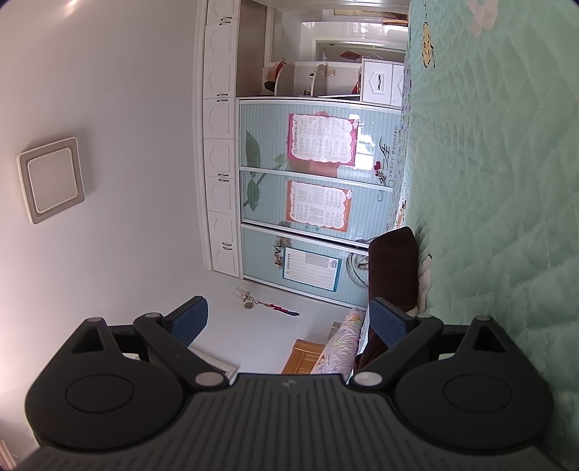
<question>am i right that point x=173, y=54 is further from camera than point x=103, y=49
True or false?</question>
<answer>True.</answer>
<question>am i right that point x=345, y=327 is further from camera than point x=276, y=166
True or false?</question>
<answer>False.</answer>
<question>Find the depth of point x=209, y=117. I need it in m.</question>
<answer>2.56 m.</answer>
<question>how far away is point x=344, y=148 from the camera in this shot
I need it in m.</question>
<answer>Its depth is about 2.27 m.</answer>
<question>i need the depth for point x=164, y=200
I need it in m.</question>
<answer>I'd say 2.47 m.</answer>
